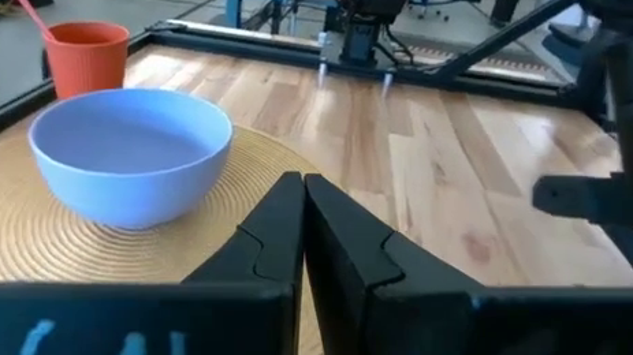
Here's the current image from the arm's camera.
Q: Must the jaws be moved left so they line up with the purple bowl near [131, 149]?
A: Yep
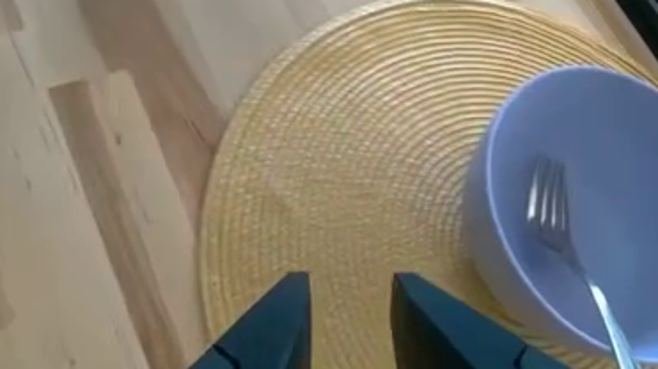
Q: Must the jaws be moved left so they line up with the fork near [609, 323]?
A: Nope
